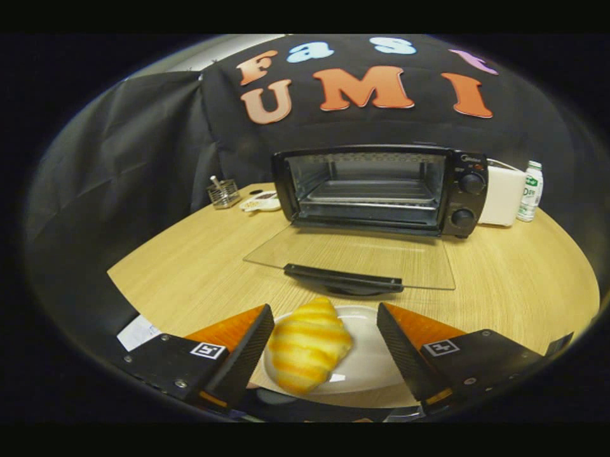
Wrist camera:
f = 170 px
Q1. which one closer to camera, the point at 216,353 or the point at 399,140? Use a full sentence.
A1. Of the point at 216,353 and the point at 399,140, the lower depth value goes to the point at 216,353.

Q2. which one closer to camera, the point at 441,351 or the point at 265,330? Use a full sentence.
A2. Of the point at 441,351 and the point at 265,330, the lower depth value goes to the point at 441,351.

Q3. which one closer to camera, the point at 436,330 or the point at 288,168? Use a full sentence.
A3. Of the point at 436,330 and the point at 288,168, the lower depth value goes to the point at 436,330.

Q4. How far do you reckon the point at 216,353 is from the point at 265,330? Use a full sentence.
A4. The point at 216,353 and the point at 265,330 sit about 6.0 cm from each other.

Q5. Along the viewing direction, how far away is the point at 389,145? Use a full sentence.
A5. The point at 389,145 lies at roughly 22.3 cm from the camera.

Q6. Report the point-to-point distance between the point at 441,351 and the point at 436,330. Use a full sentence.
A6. A straight line from the point at 441,351 to the point at 436,330 would be 2.9 cm long.

